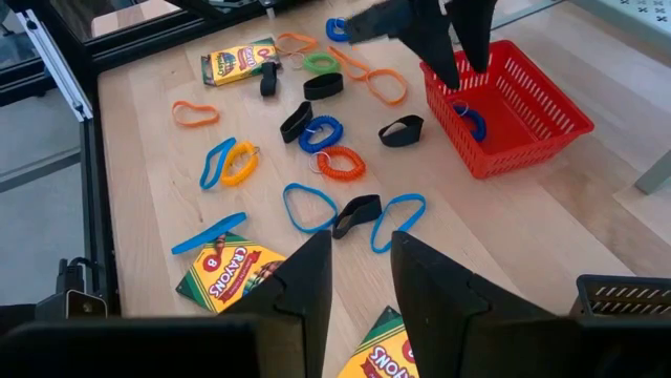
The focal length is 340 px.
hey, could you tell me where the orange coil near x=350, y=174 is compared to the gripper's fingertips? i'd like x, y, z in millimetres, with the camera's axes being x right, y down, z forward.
(8, -32, 263)
